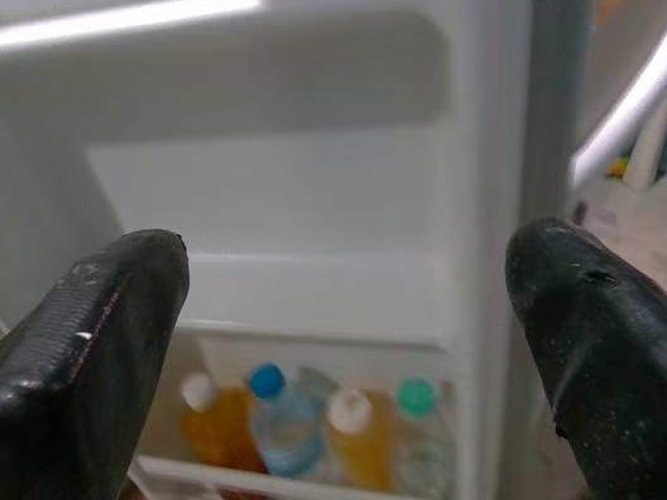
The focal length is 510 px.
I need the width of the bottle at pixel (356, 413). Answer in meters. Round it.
0.06 m

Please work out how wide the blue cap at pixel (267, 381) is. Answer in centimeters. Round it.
3 cm

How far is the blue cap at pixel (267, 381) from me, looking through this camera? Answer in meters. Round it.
0.48 m

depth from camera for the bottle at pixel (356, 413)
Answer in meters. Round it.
0.48 m

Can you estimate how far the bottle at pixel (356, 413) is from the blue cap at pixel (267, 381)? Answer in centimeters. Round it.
9 cm

